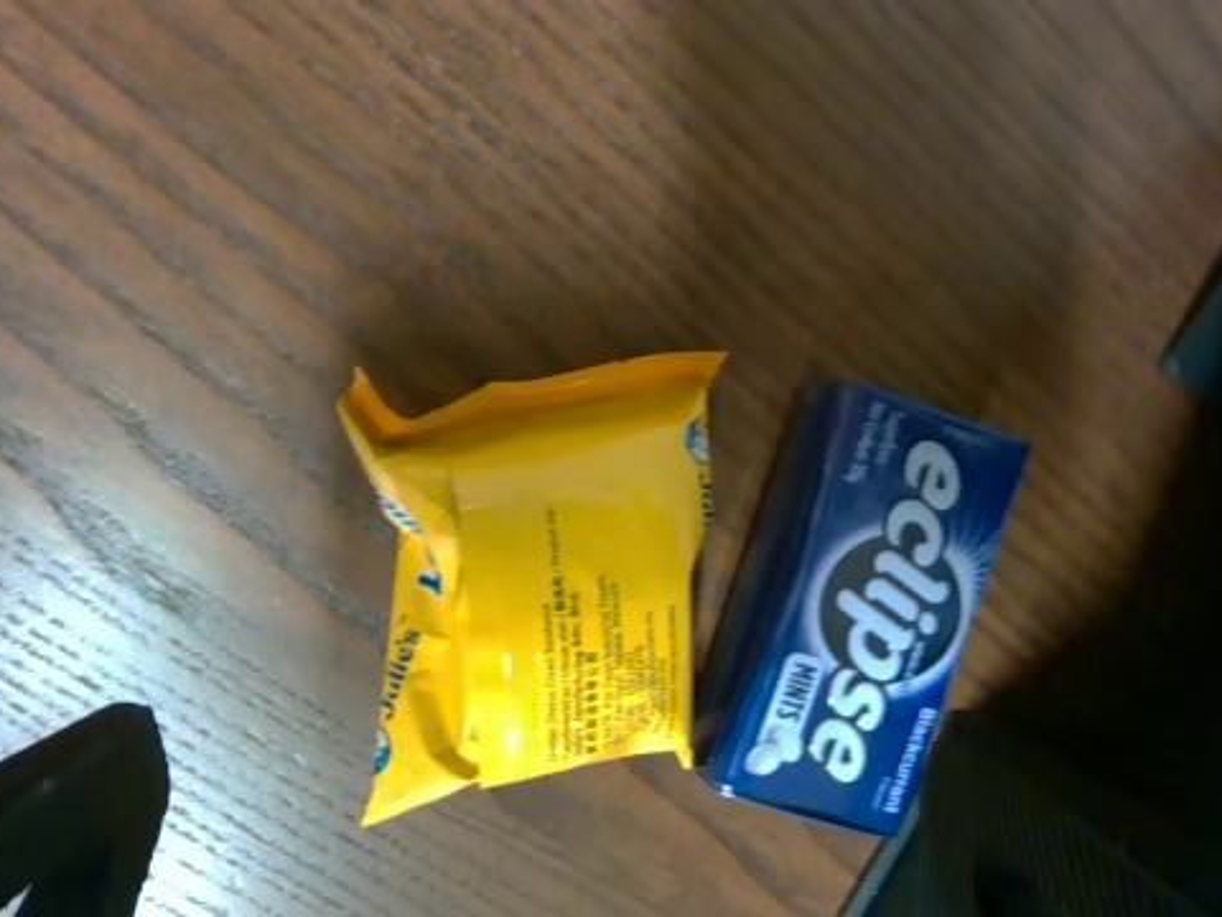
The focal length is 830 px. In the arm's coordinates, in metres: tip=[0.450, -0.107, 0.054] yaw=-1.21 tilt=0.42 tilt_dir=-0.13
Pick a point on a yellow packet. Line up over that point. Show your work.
Yellow packet: at (540, 482)
Where the gripper would land: (493, 670)
Offset right in the image ≈ 0.008 m
Offset up in the image ≈ 0.027 m
Image right, in the arm's axes = (cos(yaw), sin(yaw)) = (cos(-1.21), sin(-1.21)) = (0.353, -0.936)
Image up, in the arm's axes = (-sin(yaw), cos(yaw)) = (0.936, 0.353)
Move = offset right × image right + offset up × image up = 0.008 × (0.353, -0.936) + 0.027 × (0.936, 0.353) = (0.028, 0.002) m
Target = tip + move = (0.450, -0.107) + (0.028, 0.002) = (0.478, -0.105) m
Distance to move = √(0.028² + 0.002²) = 0.028 m
Already lined up (within 0.02 m)? 0.028 ≥ 0.02, so no
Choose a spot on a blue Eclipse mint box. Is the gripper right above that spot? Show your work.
Blue Eclipse mint box: at (874, 538)
Where the gripper would land: (493, 670)
Offset right in the image ≈ 0.068 m
Offset up in the image ≈ 0.016 m
Image right, in the arm's axes = (cos(yaw), sin(yaw)) = (cos(-1.21), sin(-1.21)) = (0.353, -0.936)
Image up, in the arm's axes = (-sin(yaw), cos(yaw)) = (0.936, 0.353)
Move = offset right × image right + offset up × image up = 0.068 × (0.353, -0.936) + 0.016 × (0.936, 0.353) = (0.039, -0.058) m
Target = tip + move = (0.450, -0.107) + (0.039, -0.058) = (0.489, -0.165) m
Distance to move = √(0.039² + (-0.058)²) = 0.070 m
Lined up (within 0.02 m)? 0.070 ≥ 0.02, so no
